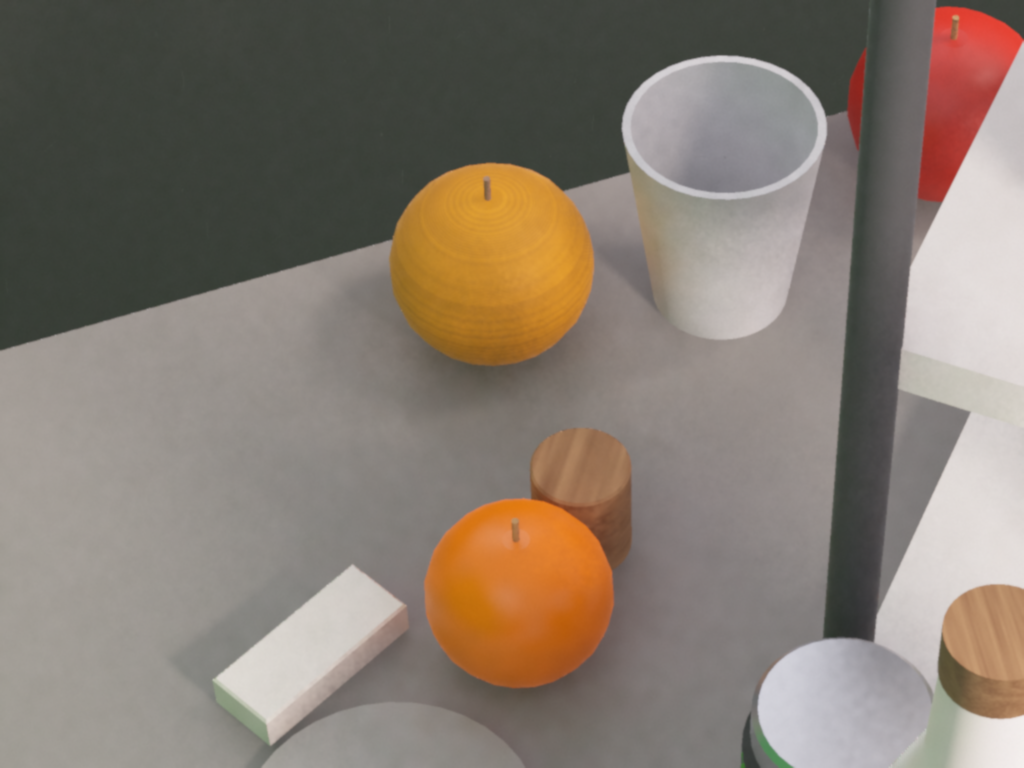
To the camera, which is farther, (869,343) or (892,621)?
(892,621)

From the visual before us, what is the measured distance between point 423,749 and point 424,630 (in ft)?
0.17

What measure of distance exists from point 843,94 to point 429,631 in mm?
637

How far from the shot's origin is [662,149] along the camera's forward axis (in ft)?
3.67

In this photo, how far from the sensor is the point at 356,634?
103.0 cm

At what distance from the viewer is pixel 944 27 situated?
1137 mm

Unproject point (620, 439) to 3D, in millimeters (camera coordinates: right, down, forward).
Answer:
(40, 20, 1101)

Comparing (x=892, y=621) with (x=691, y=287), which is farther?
(x=691, y=287)

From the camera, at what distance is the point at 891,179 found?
812 millimetres

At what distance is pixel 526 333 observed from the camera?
1089mm

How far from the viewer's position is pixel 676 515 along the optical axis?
107.7 centimetres

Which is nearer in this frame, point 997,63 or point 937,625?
point 937,625

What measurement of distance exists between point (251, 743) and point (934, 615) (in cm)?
23.6

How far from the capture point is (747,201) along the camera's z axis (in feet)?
3.48

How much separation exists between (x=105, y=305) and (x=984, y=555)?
2.023ft

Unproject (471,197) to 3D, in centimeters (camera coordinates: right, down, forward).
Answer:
(-1.5, -6.7, 108.7)

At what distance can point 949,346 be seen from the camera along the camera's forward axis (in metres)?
0.87
